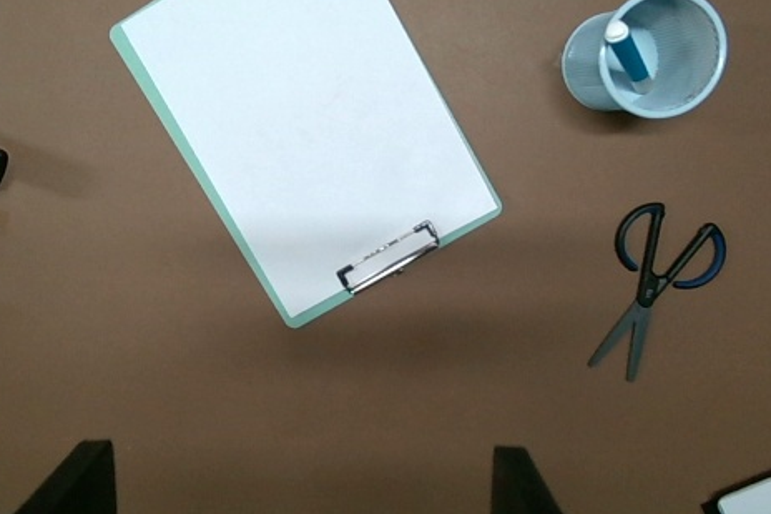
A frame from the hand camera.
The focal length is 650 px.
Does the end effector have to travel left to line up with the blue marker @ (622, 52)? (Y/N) N
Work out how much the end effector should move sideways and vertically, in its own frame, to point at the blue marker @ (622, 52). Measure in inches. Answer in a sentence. The sideways and vertical offset from the gripper's axis to the blue marker @ (622, 52) is 8.2 inches right and 5.9 inches up.
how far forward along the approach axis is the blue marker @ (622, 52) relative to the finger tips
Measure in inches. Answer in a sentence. In the gripper's forward direction, the gap from the tips to the blue marker @ (622, 52) measures 12.4 inches.
